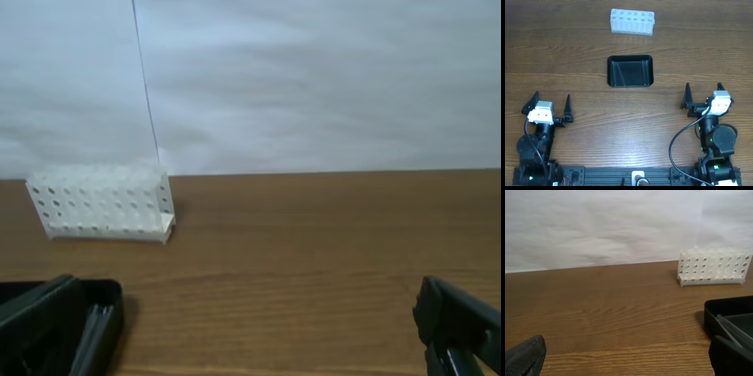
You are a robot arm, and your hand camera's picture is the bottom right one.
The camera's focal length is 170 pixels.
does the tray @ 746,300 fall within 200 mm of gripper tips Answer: No
